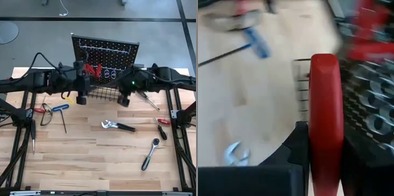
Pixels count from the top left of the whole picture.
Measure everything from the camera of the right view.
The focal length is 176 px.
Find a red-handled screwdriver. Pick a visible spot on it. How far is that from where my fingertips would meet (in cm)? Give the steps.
Where the fingertips would meet: at (322, 128), depth ~ 10.9 cm
Red-handled screwdriver: at (322, 98), depth ~ 7.6 cm
Ahead = object depth - fingertip depth = 7.6 - 10.9 = -3.3 cm
Right of the fingertips ~ -0.3 cm
Down from the fingertips ~ -1.9 cm
Total distance = sqrt(ahead**2 + right**2 + down**2) = sqrt((-3.3)**2 + (-0.3)**2 + (-1.9)**2) = 3.8 cm
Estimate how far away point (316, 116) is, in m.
0.08
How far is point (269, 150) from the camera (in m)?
0.39
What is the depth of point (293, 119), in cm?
43.2
